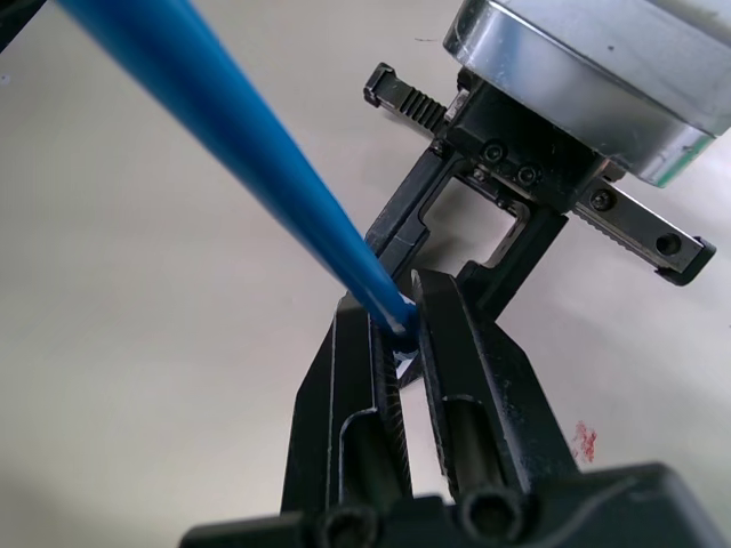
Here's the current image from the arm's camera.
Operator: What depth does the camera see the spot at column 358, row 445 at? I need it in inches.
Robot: 2.4 in
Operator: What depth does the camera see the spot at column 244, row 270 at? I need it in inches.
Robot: 7.2 in
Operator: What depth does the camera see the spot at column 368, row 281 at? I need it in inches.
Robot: 2.5 in
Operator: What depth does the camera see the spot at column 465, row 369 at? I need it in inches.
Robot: 2.6 in
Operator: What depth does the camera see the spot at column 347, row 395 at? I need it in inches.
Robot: 2.6 in
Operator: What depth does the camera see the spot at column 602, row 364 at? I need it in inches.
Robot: 6.2 in
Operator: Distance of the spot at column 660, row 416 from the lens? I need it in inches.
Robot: 6.1 in
